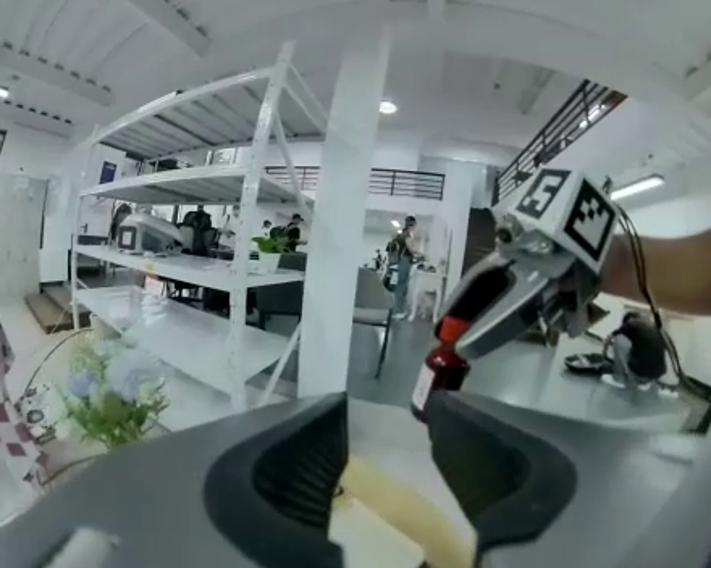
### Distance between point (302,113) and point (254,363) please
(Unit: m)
1.28

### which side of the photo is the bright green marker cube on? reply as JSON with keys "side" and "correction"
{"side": "right", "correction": "the marker cube is white with black patterns, not green"}

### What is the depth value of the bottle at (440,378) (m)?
0.20

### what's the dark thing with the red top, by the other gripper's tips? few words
a small bottle

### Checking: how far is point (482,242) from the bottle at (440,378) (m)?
5.41

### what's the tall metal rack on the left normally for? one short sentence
It's used for storing things on its shelves.

